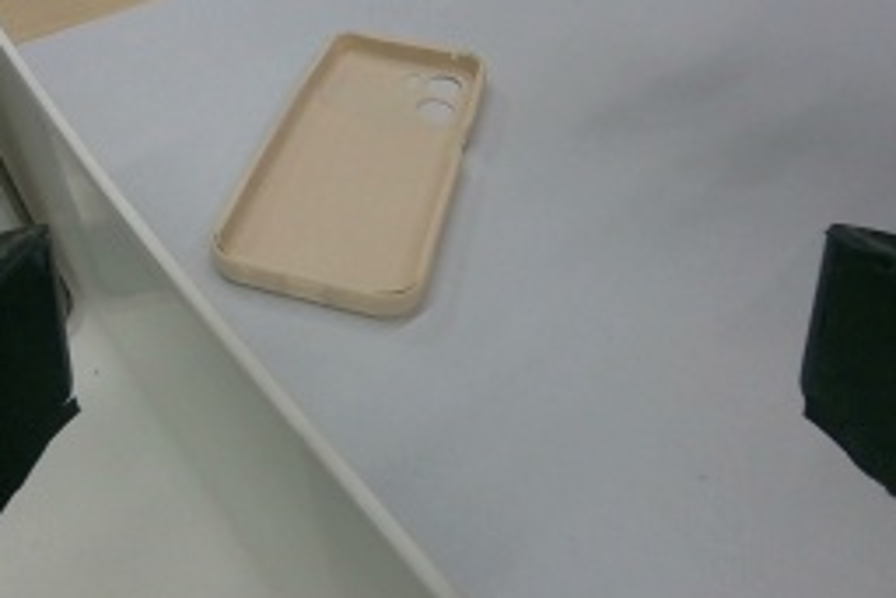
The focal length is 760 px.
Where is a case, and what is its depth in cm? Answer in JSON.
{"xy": [355, 173], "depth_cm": 32.6}
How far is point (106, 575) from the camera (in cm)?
20.0
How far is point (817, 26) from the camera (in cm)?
44.5
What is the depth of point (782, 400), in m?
0.253
